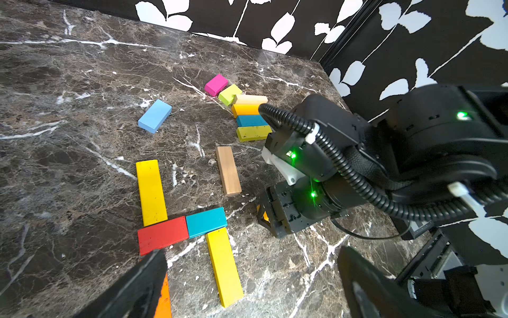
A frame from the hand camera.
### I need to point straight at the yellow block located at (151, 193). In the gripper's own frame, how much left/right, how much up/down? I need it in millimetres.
142 mm left; 75 mm down

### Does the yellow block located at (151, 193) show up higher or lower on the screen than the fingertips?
higher

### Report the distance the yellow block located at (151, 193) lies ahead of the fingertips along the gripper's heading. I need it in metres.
0.144 m

